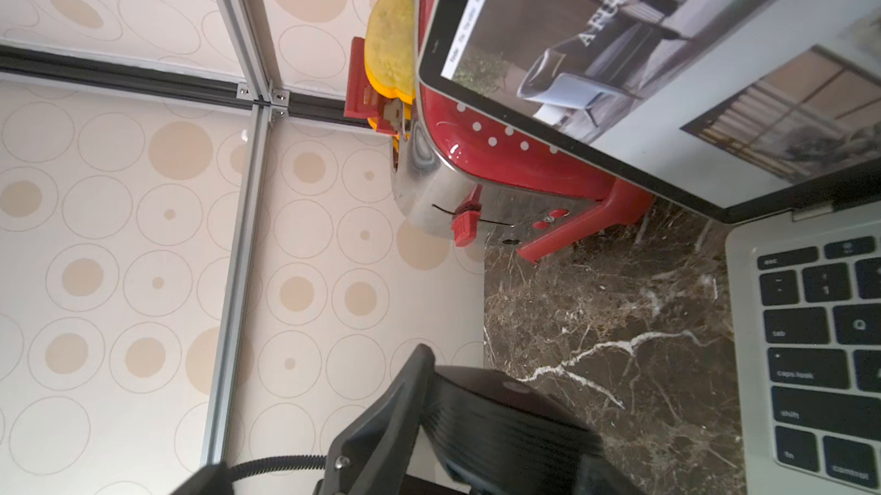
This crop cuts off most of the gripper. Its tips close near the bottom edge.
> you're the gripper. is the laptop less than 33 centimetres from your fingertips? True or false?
True.
